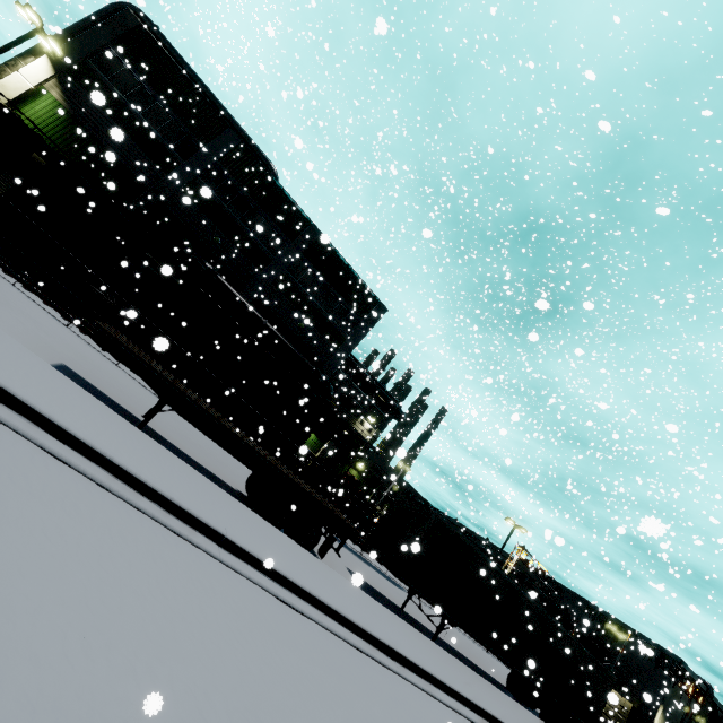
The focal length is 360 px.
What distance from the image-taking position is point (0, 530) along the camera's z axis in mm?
3281

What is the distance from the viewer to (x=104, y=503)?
5.02 metres

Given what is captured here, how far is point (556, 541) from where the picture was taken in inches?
246

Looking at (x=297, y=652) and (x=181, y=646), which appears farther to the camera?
(x=297, y=652)

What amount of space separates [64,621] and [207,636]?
1.70 m

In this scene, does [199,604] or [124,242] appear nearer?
[199,604]

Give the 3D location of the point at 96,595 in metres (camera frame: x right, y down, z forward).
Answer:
(-2.53, 2.24, 3.45)

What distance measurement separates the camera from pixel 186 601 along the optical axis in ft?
14.6

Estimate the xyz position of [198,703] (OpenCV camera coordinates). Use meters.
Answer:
(-1.46, 3.07, 3.24)

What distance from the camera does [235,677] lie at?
3.92 m

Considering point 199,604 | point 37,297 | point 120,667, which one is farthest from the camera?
point 37,297

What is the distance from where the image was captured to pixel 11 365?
19.9 ft

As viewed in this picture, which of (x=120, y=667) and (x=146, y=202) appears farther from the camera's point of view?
(x=146, y=202)

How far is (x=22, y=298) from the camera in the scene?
12211 mm

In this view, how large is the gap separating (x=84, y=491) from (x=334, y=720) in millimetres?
4417

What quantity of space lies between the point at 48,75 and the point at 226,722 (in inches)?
1196

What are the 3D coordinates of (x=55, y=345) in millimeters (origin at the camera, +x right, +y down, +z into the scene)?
(-9490, -509, 11227)

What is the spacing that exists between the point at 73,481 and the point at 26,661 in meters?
2.96

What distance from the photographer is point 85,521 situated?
4.34m

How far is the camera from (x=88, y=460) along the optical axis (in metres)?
5.58

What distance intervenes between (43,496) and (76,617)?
69.8 inches

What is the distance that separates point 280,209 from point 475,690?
27474mm

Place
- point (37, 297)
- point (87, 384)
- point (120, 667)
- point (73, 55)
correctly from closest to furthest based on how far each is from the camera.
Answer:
point (120, 667), point (87, 384), point (37, 297), point (73, 55)
